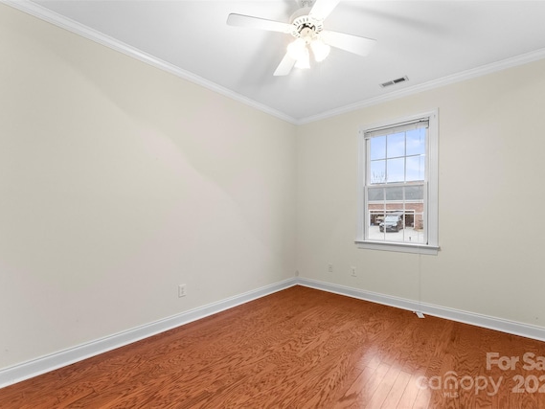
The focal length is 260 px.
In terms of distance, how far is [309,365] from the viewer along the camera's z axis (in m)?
2.03

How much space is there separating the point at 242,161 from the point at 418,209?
228cm

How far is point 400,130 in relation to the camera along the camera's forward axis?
3.28m

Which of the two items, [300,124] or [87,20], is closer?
[87,20]

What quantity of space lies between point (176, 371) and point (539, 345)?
10.1ft

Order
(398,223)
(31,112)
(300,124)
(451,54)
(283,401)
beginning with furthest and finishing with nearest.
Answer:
(300,124)
(398,223)
(451,54)
(31,112)
(283,401)

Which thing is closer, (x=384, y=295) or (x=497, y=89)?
(x=497, y=89)

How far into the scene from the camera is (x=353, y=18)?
2.00 metres

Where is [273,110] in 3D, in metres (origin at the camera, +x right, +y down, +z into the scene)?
(0.02, -1.39, 3.88)

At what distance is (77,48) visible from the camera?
216cm

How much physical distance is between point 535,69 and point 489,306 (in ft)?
7.65

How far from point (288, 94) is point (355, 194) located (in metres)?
1.62

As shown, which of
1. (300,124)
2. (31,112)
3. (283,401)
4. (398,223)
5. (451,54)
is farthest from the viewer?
(300,124)

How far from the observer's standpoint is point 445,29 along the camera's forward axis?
210cm

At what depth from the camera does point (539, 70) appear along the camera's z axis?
2374mm

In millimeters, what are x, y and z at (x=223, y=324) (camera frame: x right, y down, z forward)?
(-515, 1272, 2789)

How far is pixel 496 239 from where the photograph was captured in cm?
257

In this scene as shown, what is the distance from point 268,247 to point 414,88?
277 cm

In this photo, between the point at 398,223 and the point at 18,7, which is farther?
the point at 398,223

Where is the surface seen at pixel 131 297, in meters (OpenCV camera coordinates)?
(-1.30, 0.86, 2.45)

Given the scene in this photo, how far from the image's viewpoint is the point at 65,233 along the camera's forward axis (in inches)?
83.0

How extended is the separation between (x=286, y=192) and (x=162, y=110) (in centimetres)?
212

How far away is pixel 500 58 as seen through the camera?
2.49 m
